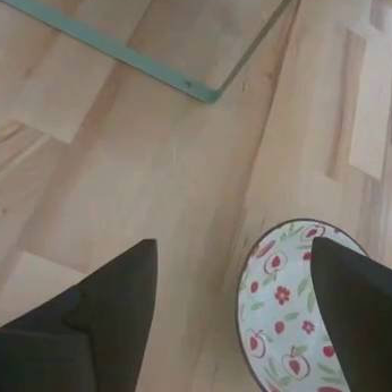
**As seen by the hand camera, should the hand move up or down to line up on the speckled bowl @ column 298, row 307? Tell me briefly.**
Direction: down.

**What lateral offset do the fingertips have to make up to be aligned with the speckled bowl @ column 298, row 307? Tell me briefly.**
My estimate is 2.6 in to the right.

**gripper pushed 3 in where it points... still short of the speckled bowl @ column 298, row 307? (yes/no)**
Yes

